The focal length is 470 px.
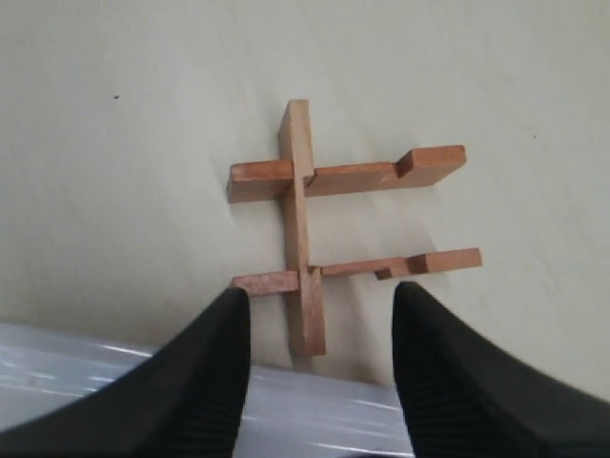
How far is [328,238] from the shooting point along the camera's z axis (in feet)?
0.527

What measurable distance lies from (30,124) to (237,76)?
67mm

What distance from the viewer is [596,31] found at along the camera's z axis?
0.206 meters

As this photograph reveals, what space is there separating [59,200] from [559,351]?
177mm

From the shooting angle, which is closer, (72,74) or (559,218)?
(72,74)

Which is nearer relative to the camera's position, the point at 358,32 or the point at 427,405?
the point at 427,405

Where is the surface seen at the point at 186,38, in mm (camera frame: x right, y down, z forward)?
(-41, -59, 164)

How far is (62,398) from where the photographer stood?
13.1 cm

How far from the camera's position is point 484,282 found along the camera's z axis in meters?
0.170

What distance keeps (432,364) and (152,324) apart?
3.50 inches

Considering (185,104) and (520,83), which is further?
(520,83)

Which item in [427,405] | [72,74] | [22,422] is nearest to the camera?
[427,405]

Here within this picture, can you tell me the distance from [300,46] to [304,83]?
0.014 m

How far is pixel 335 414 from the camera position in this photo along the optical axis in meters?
0.148

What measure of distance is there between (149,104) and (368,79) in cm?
7.9

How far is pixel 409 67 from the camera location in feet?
0.594

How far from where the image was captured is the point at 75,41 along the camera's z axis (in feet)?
0.508

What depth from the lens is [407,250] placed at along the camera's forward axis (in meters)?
0.166

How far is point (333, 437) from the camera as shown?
0.479ft

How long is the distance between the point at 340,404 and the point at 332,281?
0.038 m

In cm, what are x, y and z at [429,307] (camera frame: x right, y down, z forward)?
(2.7, 2.1, 10.1)

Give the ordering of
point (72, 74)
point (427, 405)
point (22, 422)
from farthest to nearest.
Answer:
1. point (72, 74)
2. point (22, 422)
3. point (427, 405)

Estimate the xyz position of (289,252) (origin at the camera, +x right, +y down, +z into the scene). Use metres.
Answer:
(-0.005, 0.014, 0.152)
